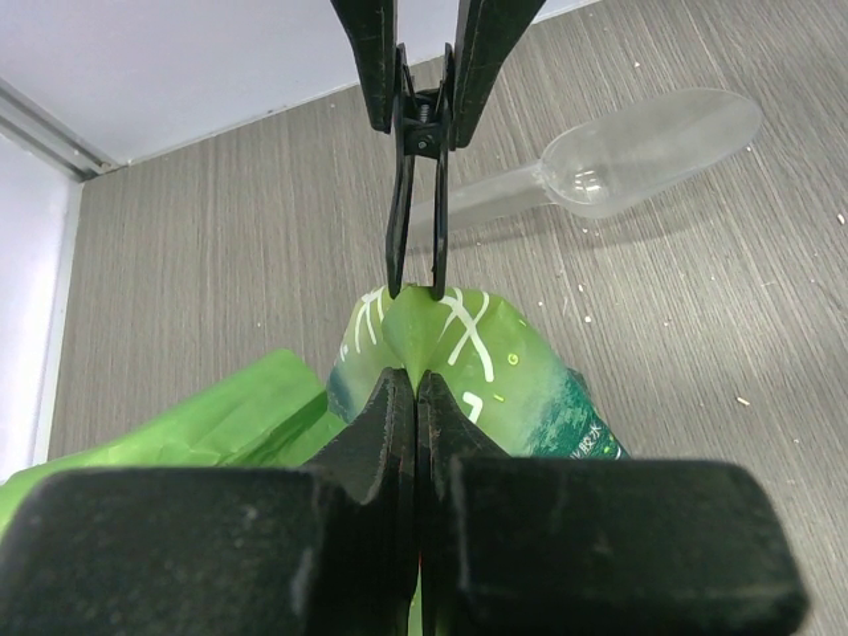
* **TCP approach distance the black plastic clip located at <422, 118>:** 5 cm
